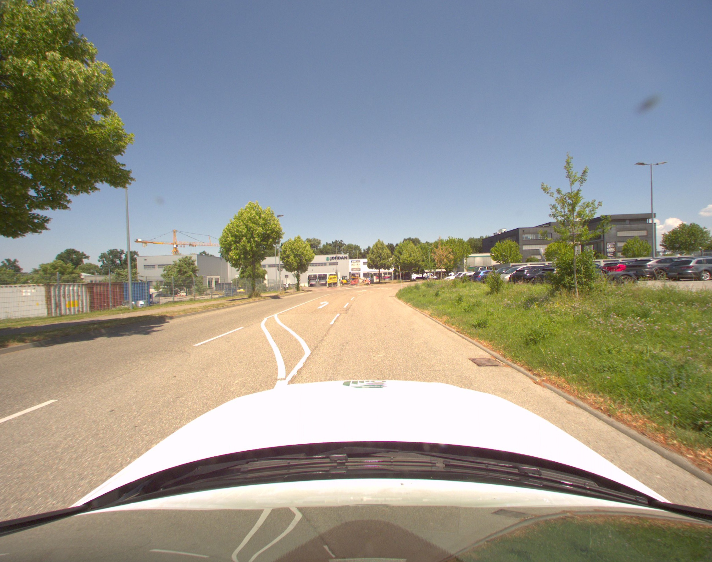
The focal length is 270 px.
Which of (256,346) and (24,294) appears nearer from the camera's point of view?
(256,346)

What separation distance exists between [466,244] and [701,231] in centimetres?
5365

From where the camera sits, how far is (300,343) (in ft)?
21.4

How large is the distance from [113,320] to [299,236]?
89.8ft

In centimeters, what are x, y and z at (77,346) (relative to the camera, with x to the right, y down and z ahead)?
(-684, 161, 643)

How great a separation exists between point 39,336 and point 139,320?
294 centimetres

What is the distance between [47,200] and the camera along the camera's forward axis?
25.1 ft

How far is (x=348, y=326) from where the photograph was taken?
8779 millimetres

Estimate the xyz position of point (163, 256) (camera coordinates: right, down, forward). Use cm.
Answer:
(-5895, -678, 7959)

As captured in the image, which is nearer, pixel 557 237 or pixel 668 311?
pixel 668 311

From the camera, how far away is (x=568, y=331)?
19.9ft

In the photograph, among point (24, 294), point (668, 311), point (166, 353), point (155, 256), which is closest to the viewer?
point (166, 353)

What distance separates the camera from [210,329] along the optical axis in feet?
28.9

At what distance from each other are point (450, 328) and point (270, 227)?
16.8m

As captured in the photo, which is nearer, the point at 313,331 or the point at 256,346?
the point at 256,346

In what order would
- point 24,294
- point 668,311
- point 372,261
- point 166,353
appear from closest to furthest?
point 166,353 < point 668,311 < point 24,294 < point 372,261

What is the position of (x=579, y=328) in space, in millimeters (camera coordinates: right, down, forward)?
(4926, 1098, 6006)

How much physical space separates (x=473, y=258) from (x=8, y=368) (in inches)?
3313

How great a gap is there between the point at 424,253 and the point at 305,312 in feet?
210

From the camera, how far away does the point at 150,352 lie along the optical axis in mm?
5885

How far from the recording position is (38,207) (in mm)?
7087

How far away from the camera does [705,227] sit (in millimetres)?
60115

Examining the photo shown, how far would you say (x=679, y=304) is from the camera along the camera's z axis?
669 cm
